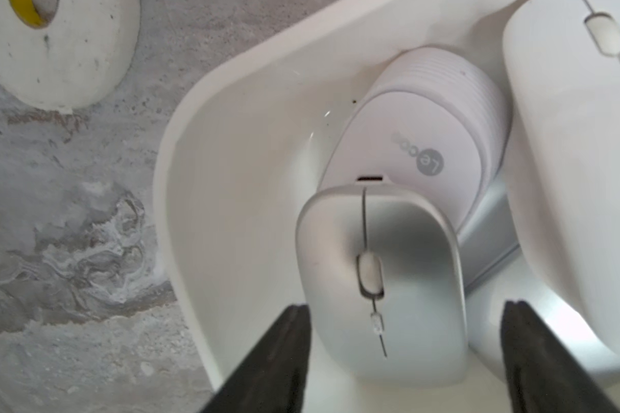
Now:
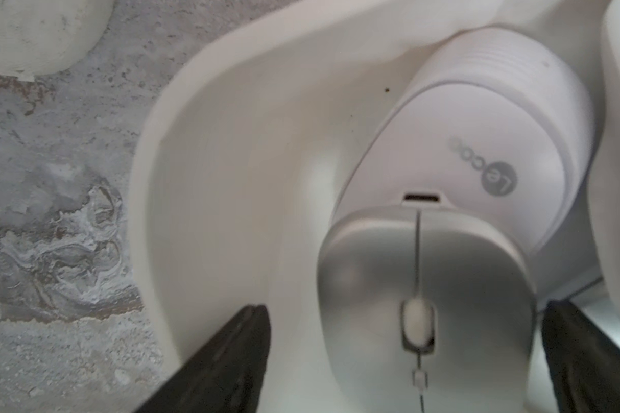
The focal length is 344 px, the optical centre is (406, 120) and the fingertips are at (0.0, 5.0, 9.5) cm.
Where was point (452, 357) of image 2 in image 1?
[400, 300]
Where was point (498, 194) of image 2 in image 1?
[430, 174]
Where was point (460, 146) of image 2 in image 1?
[400, 139]
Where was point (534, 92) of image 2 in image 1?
[451, 94]
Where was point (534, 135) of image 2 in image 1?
[453, 127]
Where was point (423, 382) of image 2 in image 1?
[379, 323]
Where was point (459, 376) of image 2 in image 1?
[407, 316]
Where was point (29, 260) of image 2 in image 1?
[67, 268]
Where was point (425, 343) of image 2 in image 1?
[377, 290]
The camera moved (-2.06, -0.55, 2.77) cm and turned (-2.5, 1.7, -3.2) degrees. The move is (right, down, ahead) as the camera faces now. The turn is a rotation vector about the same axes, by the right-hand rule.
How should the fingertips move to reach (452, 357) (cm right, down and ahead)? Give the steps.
In image 1: (400, 300)
Lens distortion: small
Corrected for the turn = (400, 300) rotated by (2.5, -1.7, 3.2) degrees = (381, 281)
Shift in y = 281 − 357 = -76 px
Pixels from centre = 281 − 120 = 161 px
Depth = (focal length × move down − pixels from centre × move ahead) ÷ shift = (344 × (-0.55) − 161 × 2.77) ÷ (-76) = (-189.2 − 445.97) ÷ (-76) = -635.17 ÷ (-76) = 8.4 cm
Right of the camera ≈ 1.1 cm
Down from the camera ≈ 5.4 cm
From the fingertips = (right, down, depth) − fingertips = (1.1, 5.4, 8.4) − (0.0, 5.0, 9.5) = (1.1, 0.4, -1.1) cm
Between the fingers? yes
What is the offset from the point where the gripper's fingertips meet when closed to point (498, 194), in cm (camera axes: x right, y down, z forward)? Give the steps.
In image 1: (430, 174)
Lens distortion: small
Corrected for the turn = (430, 174) rotated by (2.5, -1.7, 3.2) degrees = (417, 160)
Shift in x = 417 − 498 = -81 px
Pixels from centre = 417 − 406 = 11 px
Depth = (focal length × move right − pixels from centre × move ahead) ÷ shift = (344 × (-2.06) − 11 × 2.77) ÷ (-81) = (-708.64 − 30.47) ÷ (-81) = -739.11 ÷ (-81) = 9.1 cm
Right of the camera = (x − centre x) × depth ÷ focal length = (498 − 406) × 9.1 ÷ 344 = 2.4 cm
Down from the camera = (y − centre y) × depth ÷ focal length = (194 − 120) × 9.1 ÷ 344 = 2.0 cm
From the fingertips = (right, down, depth) − fingertips = (2.4, 2.0, 9.1) − (0.0, 5.0, 9.5) = (2.4, -3.0, -0.4) cm
Between the fingers? no
